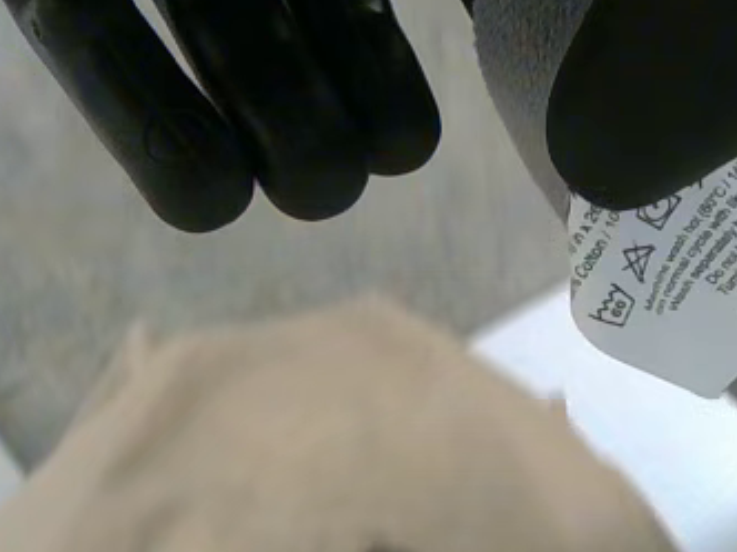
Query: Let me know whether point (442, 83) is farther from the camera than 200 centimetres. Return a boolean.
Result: false
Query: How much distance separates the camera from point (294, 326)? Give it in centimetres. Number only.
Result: 46.7
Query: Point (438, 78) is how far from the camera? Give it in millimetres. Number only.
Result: 611
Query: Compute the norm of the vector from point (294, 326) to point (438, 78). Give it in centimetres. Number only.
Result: 23.8
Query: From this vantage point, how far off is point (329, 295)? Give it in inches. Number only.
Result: 25.1
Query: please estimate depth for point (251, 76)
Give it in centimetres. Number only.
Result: 12.4
